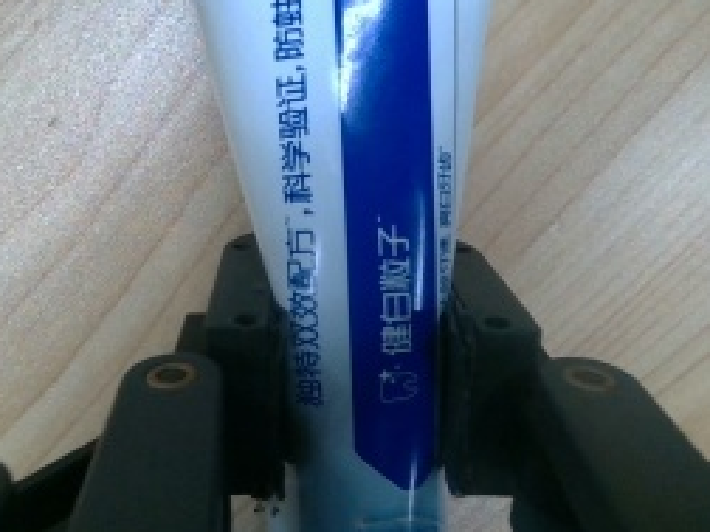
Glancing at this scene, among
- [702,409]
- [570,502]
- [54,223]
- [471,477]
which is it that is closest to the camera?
[570,502]

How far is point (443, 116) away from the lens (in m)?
0.077

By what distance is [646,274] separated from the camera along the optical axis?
0.409ft

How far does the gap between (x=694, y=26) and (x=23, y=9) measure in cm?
11.6

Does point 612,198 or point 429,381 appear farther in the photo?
point 612,198

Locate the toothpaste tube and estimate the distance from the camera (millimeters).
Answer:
[350, 195], 77 millimeters

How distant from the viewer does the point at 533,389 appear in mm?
77

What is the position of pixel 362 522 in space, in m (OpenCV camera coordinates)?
(0.001, 0.037, 0.086)

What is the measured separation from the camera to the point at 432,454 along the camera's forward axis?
0.086m

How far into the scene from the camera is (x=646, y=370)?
12.9 cm

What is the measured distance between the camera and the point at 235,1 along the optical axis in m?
0.072

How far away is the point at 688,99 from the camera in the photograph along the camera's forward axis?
0.389 feet

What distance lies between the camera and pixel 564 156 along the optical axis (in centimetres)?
11.7

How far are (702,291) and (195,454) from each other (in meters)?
0.109

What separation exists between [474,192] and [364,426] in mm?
52

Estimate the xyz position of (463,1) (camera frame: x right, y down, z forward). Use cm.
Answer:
(1.3, -3.1, 7.4)

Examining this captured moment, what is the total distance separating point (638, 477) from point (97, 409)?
0.093m

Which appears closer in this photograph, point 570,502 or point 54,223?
point 570,502
